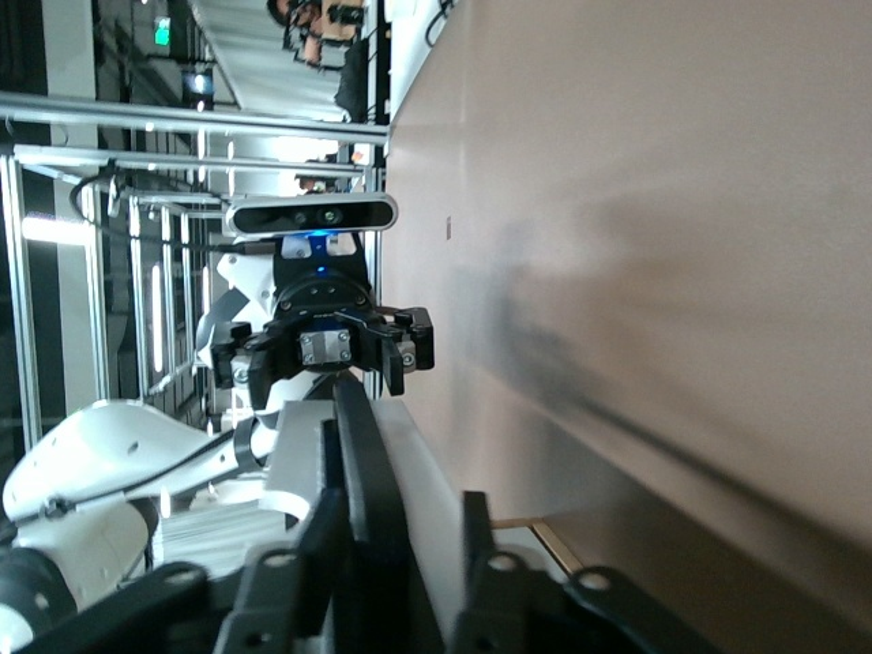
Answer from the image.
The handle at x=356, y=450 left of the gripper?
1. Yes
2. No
1
